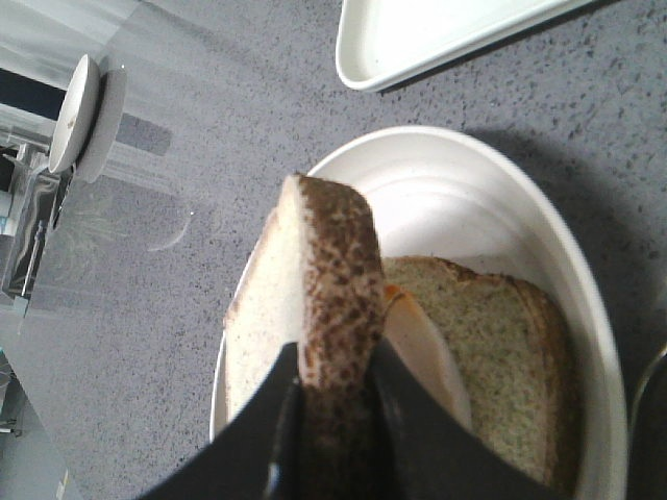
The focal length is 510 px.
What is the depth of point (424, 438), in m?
0.07
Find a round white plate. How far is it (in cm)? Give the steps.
Position in the image: (68, 153)
Endpoints: (58, 171), (93, 61)
Size in pixels = sqrt((93 - 58)^2 + (171 - 61)^2) = 115 px
Real size ≈ 20.1 cm
Distance from the camera = focal length * real size / size in pixels = 510 * 20.1 / 115 = 89.1 cm
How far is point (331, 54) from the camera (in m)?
0.29
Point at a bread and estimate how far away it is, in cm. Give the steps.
Position in the image: (501, 325)
Endpoints: (454, 263), (576, 477)
Size in pixels = sqrt((576 - 454)^2 + (477 - 263)^2) = 246 px
Real size ≈ 6.5 cm
Distance from the camera = focal length * real size / size in pixels = 510 * 6.5 / 246 = 13.5 cm
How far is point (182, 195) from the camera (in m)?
0.43
